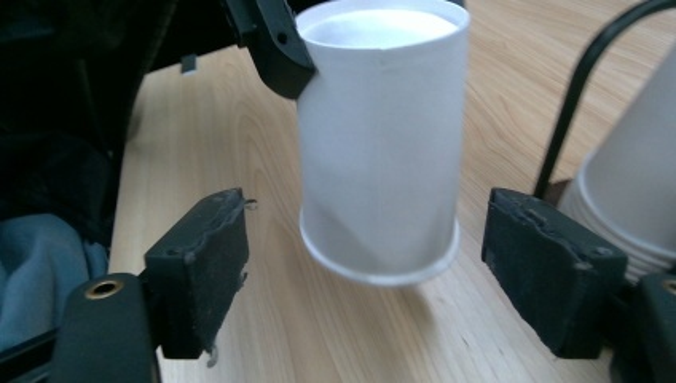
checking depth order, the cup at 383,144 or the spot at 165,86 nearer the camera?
The cup at 383,144 is the nearer one.
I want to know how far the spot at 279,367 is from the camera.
191 mm from the camera.
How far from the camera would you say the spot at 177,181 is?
Approximately 310 mm.
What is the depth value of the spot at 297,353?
The camera is 195 mm from the spot at 297,353.
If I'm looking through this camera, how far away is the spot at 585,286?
66 mm, roughly.
